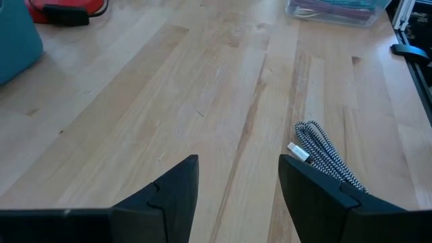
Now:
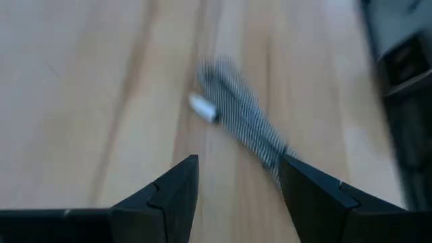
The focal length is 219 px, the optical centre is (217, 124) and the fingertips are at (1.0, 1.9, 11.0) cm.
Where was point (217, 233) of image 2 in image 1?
out of view
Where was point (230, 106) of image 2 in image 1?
[319, 153]
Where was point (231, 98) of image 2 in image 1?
[318, 147]
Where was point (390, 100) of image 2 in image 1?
out of view
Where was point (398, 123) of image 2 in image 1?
out of view
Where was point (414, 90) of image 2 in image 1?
out of view
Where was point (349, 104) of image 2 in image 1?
[418, 170]
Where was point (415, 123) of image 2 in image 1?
out of view
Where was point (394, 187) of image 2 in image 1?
out of view
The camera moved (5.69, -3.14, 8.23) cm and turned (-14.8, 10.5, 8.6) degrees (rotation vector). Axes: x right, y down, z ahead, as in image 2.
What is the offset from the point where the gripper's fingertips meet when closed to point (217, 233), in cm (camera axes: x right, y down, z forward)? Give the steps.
Same point in image 1: out of view, so can't triangulate
Depth ≈ 15.8 cm
Right of the camera = (x - centre x) × depth / focal length = (217 - 217) × 15.8 / 219 = 0.0 cm
Down from the camera = (y - centre y) × depth / focal length = (233 - 124) × 15.8 / 219 = 7.9 cm
From the fingertips = (right, down, depth) - fingertips = (0.0, 7.9, 15.8) - (1.0, 1.9, 11.0) = (-1.0, 6.0, 4.8) cm
Between the fingers? no
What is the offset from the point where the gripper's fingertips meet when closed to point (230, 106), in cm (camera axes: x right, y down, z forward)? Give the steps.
Same point in image 1: (319, 153)
Lens distortion: small
With the camera's turn undone = (319, 153) rotated by (14.8, -10.5, -8.6) degrees = (273, 84)
Disparity in x = 273 - 230 = 43 px
Pixels from centre = 273 - 217 = 56 px
Depth = (focal length × move right - pixels from centre × move ahead) / disparity = (219 × 5.69 - 56 × 8.23) / 43 = (1246.11 - 460.88) / 43 = 785.23 / 43 = 18.3 cm
Right of the camera = (x - centre x) × depth / focal length = (230 - 217) × 18.3 / 219 = 1.1 cm
Down from the camera = (y - centre y) × depth / focal length = (106 - 124) × 18.3 / 219 = -1.5 cm
From the fingertips = (right, down, depth) - fingertips = (1.1, -1.5, 18.3) - (1.0, 1.9, 11.0) = (0.1, -3.4, 7.3) cm
Between the fingers? no
